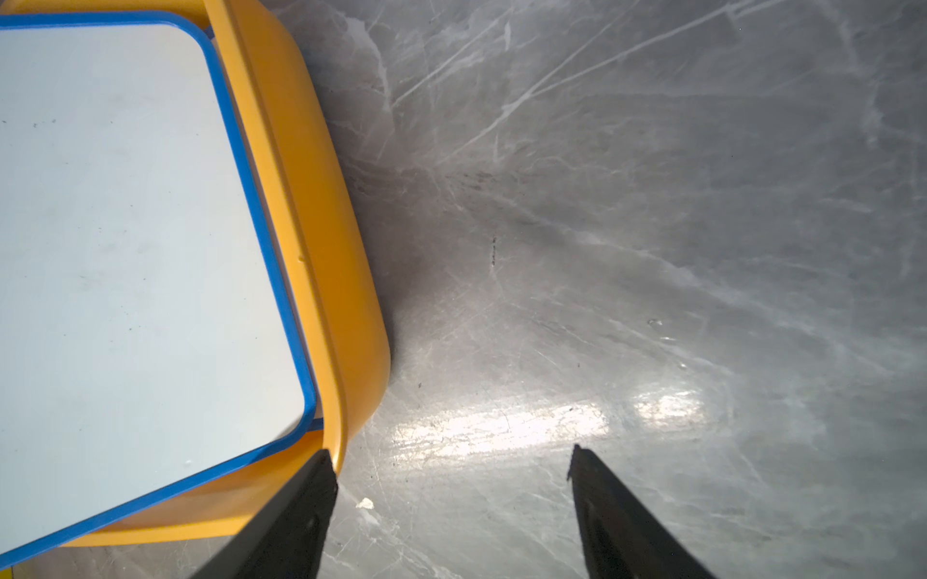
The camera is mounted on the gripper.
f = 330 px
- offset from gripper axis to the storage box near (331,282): Left: 5 centimetres; up: 3 centimetres.
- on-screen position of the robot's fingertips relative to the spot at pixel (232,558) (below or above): Above.
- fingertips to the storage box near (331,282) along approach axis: 6 centimetres.
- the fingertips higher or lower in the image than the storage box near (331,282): Lower.
